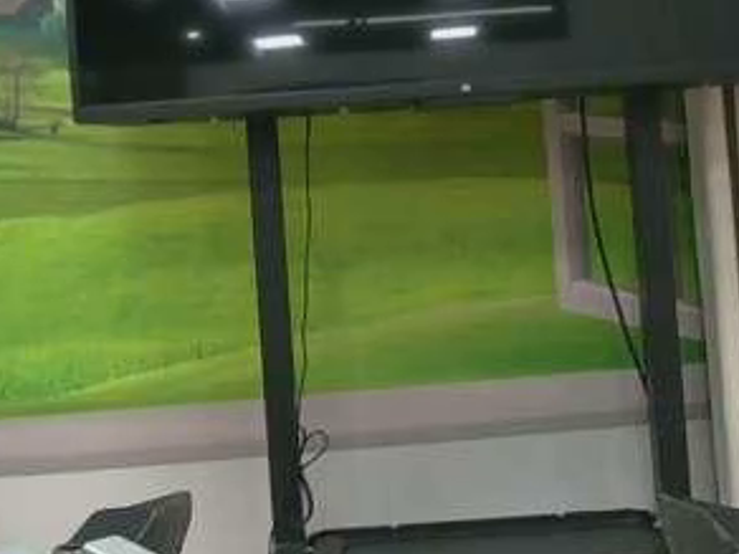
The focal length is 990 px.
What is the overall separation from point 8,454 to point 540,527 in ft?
2.492

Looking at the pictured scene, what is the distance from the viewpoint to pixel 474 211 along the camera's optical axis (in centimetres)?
146.1

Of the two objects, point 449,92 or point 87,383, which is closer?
point 449,92

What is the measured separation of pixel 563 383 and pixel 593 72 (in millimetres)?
477

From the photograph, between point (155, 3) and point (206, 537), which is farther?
point (206, 537)

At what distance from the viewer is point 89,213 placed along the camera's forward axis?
144.1 cm

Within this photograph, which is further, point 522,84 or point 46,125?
point 46,125

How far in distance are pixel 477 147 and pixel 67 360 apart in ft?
2.204

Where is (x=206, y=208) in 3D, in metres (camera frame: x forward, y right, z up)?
(1.447, -0.237, 0.099)

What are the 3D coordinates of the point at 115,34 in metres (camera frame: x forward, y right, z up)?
(1.211, -0.310, 0.296)

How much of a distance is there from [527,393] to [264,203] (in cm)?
47.7

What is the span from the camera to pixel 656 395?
1.321 m

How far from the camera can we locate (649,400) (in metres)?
1.341

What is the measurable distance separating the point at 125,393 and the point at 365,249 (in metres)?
0.406

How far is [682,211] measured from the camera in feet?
4.766

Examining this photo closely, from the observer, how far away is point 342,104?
1.217 meters

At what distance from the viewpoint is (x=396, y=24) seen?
1.211 metres

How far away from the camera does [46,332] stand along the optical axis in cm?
143.4

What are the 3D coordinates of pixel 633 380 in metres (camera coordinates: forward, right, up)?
(1.463, 0.391, -0.154)

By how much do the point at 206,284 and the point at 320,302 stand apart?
167 millimetres

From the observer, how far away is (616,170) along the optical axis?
1471mm
